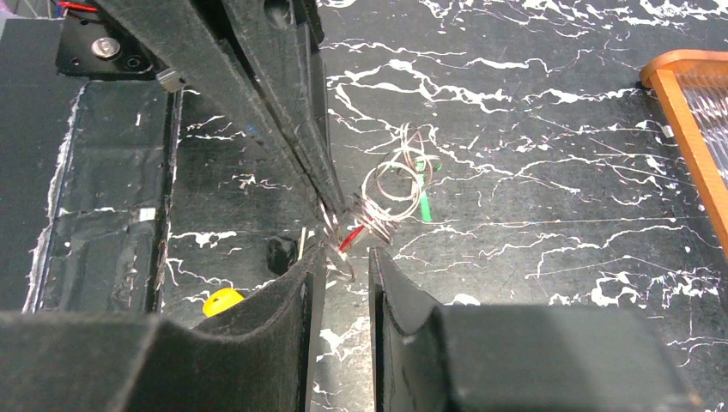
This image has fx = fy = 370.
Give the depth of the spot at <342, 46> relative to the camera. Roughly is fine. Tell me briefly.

The camera sees the spot at <342, 46> at a depth of 34 centimetres.

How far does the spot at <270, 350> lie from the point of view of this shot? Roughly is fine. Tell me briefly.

Along the camera's viewing axis, the spot at <270, 350> is 7 centimetres out.

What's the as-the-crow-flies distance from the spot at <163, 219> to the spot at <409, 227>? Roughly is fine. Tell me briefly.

Measured point to point, the spot at <163, 219> and the spot at <409, 227> are 18 centimetres apart.

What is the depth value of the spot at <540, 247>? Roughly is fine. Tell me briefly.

The spot at <540, 247> lies at roughly 29 centimetres from the camera.

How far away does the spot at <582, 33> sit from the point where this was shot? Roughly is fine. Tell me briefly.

Along the camera's viewing axis, the spot at <582, 33> is 39 centimetres out.

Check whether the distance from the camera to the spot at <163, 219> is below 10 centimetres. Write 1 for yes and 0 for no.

0

